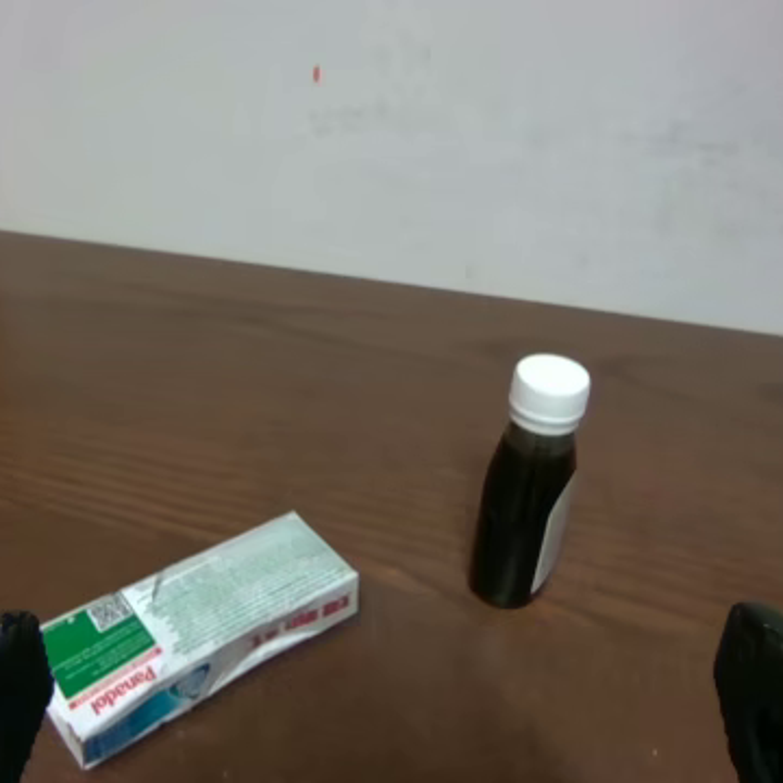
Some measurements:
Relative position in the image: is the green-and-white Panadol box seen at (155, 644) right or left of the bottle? left
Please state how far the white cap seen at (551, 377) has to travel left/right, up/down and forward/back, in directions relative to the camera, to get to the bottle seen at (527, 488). 0.2 inches left, then 1.8 inches down, then 0.6 inches forward
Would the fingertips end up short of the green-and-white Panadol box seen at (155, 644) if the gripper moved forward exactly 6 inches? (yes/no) no
